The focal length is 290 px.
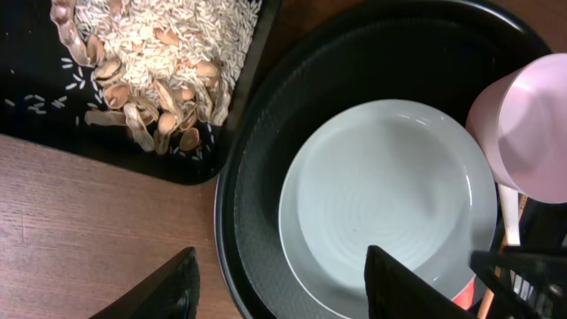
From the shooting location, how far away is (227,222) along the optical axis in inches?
9.00

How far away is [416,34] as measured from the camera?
245mm

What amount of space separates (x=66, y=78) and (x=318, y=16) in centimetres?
19.0

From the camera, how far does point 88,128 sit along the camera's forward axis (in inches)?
8.10

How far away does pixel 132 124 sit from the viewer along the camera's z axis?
0.211 metres

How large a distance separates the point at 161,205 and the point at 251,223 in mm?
74

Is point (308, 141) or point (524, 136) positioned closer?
point (308, 141)

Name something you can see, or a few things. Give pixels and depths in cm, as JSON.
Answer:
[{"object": "round tray", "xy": [252, 213], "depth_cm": 24.5}, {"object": "shallow black tray", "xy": [35, 124], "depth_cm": 19.4}]

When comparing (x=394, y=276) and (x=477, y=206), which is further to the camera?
(x=477, y=206)

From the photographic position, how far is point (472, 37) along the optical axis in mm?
257

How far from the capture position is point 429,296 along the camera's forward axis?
0.062 meters

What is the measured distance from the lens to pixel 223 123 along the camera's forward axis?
0.226 meters

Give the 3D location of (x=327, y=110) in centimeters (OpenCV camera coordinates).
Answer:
(3.5, -4.2, 24.1)

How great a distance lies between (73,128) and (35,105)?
27 millimetres

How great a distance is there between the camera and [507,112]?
0.894ft

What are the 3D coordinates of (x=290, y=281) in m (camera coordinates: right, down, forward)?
(0.005, 0.112, 0.265)

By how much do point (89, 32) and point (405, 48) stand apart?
242 millimetres
